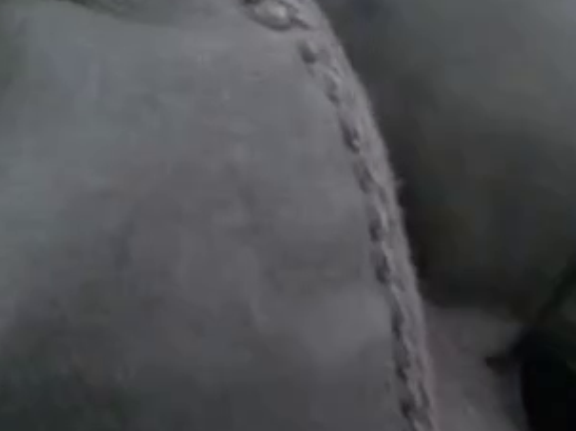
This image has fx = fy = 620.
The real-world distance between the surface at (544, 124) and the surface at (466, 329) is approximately 0.03 meters.
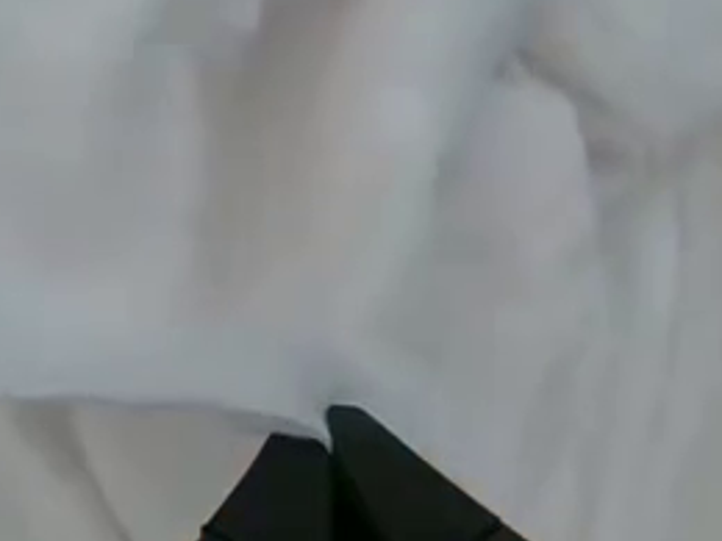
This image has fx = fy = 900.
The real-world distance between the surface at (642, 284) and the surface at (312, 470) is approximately 0.22 meters.
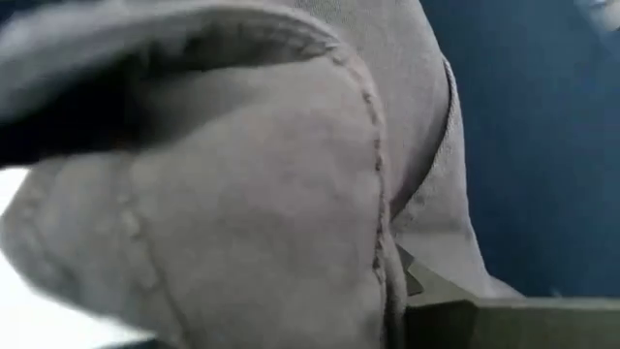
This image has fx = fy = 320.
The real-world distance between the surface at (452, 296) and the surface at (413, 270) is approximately 0.01 meters.
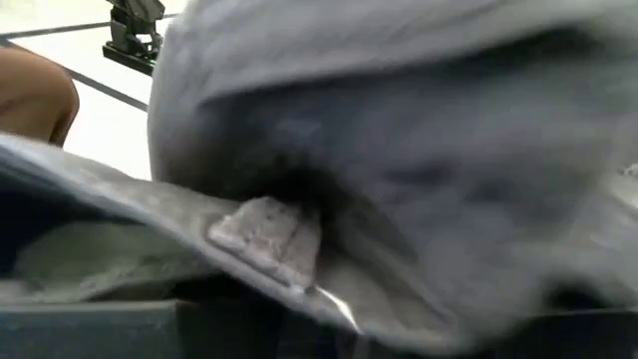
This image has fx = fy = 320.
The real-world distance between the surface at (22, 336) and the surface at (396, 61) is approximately 0.06 meters.
